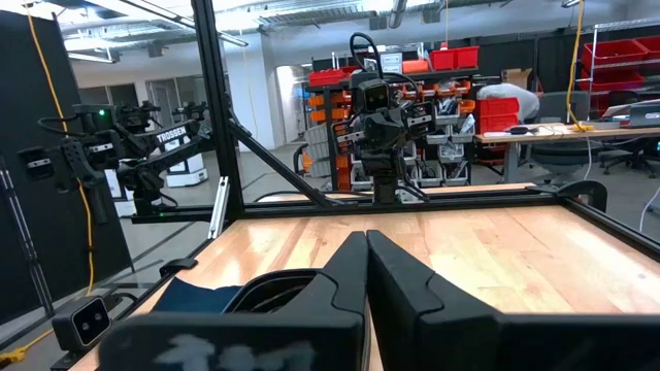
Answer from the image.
The surface at (496, 57) sits three hundred sixty-six centimetres from the camera.
The surface at (496, 57) and the surface at (176, 29) sit about four hundred centimetres from each other.
In this photo, of the surface at (176, 29) and the surface at (539, 53), the one closer to the camera is the surface at (539, 53).
In the real scene, the surface at (417, 109) and the surface at (539, 53) are separated by three hundred eighty-one centimetres, point to point.
Looking through the camera, the surface at (591, 153) is about two hundred forty-five centimetres away.
Looking at the surface at (595, 197) and the surface at (641, 65), what sits nearer the lens is the surface at (595, 197).
Measured from the camera, the surface at (417, 109) is sixty centimetres away.
